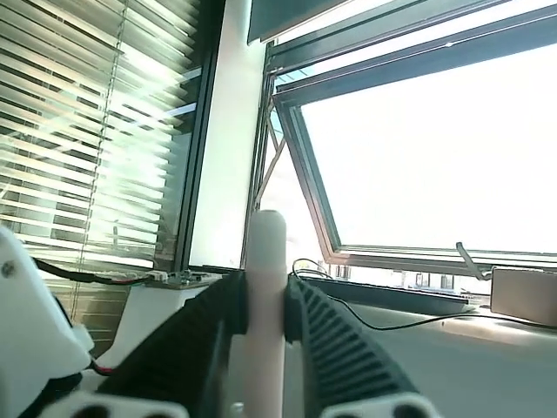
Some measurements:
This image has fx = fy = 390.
distance from the white pen located at <266, 253> to the spot at <367, 293> (cm): 37.4
nearer of the white pen located at <266, 253> and the spot at <367, 293>: white pen located at <266, 253>
which farther the spot at <468, 252> vs the spot at <219, 340>: spot at <468, 252>
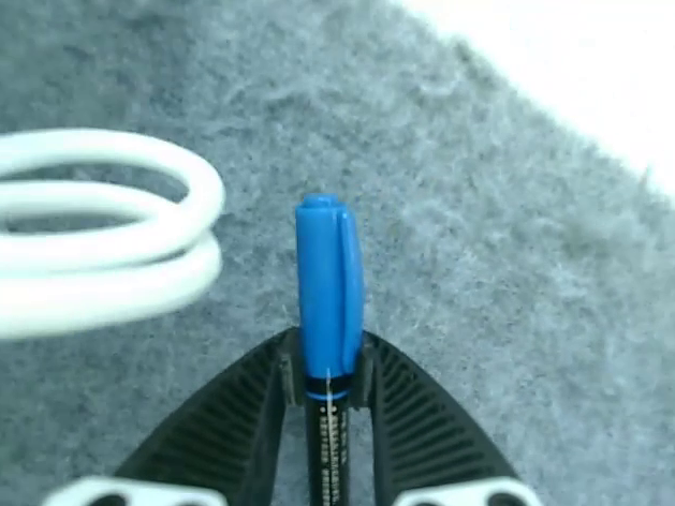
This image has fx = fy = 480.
distance from the spot at <263, 487> to the blue-capped pen located at <329, 279> (cm): 4.5
nearer of the spot at <509, 102> and the blue-capped pen located at <329, 279>: blue-capped pen located at <329, 279>
